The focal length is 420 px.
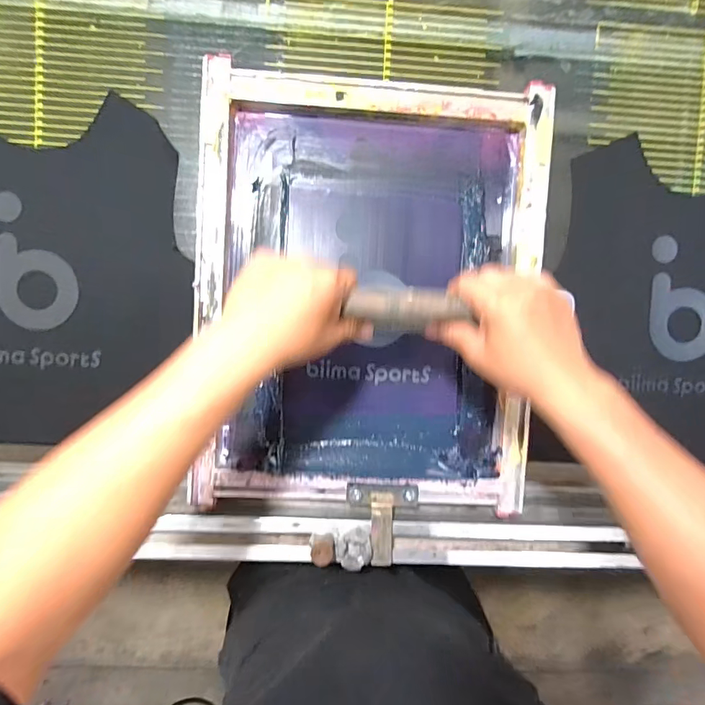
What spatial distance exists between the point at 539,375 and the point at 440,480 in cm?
23.2

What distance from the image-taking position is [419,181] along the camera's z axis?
508mm

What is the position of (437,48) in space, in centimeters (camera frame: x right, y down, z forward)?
(10.2, -36.3, 50.4)

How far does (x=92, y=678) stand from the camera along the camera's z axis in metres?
1.372

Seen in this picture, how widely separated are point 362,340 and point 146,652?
5.180 ft

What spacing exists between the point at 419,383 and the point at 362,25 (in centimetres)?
43.2

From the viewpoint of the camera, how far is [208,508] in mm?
499

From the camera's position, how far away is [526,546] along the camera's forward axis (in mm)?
549

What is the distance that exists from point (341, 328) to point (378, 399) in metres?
0.176

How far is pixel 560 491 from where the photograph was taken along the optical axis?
0.542 meters

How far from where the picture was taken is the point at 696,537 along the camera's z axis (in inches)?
10.46

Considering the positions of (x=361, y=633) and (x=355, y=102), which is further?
(x=355, y=102)

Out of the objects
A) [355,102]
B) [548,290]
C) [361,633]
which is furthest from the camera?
[355,102]

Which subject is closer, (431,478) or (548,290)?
(548,290)

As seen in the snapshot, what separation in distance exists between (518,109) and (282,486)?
515mm

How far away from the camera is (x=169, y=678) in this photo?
57.02 inches

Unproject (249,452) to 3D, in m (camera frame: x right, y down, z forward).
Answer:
(-0.125, 0.121, 0.514)

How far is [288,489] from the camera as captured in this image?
1.639 ft

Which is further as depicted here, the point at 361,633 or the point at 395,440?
the point at 395,440

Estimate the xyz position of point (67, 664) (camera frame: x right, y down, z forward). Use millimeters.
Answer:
(-901, 989, 1338)

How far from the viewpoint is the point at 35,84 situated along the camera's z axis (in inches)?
18.87

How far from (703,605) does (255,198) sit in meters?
0.531

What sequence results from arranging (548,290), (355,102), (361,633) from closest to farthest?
1. (548,290)
2. (361,633)
3. (355,102)
